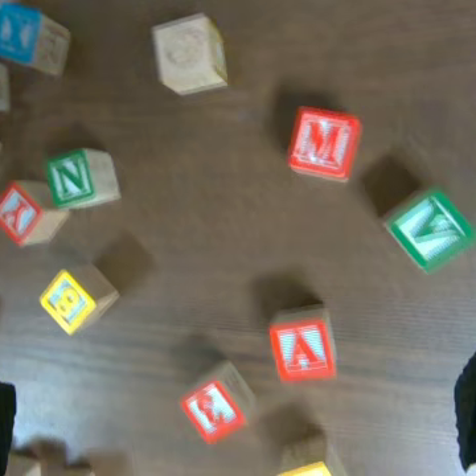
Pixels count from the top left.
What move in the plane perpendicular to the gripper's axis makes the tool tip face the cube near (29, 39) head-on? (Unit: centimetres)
left 11.3 and up 7.3
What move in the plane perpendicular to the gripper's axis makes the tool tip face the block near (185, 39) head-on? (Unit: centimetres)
left 1.6 and up 7.3
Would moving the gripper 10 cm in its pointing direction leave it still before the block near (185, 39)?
yes
